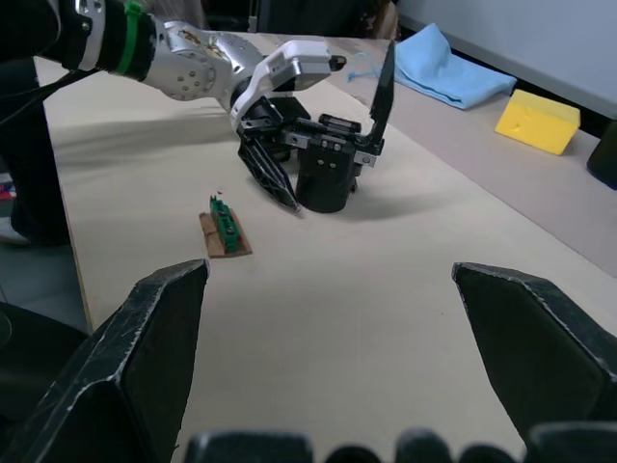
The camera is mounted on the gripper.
> What's nearer the camera in this picture, the surface at (565, 313) or the surface at (51, 115)?
surface at (565, 313)
> What's the distance between the surface at (410, 193) and the surface at (300, 184) in inches?
4.8
> The surface at (410, 193) — depth in inches?
14.7
